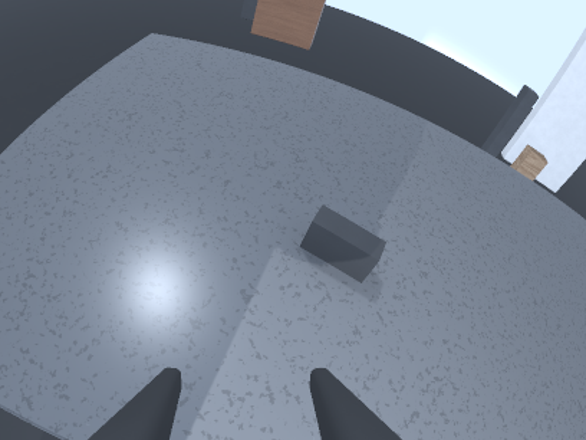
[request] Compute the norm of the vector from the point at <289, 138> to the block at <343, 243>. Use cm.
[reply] 19.9 centimetres
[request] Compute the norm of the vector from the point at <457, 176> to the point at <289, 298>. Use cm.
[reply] 38.9 centimetres
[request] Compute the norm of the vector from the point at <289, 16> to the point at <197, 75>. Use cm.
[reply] 231.9 centimetres
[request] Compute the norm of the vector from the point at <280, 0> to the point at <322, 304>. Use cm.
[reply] 266.0 centimetres
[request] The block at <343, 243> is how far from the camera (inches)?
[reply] 12.9 inches
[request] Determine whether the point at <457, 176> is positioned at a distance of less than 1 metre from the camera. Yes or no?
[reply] yes
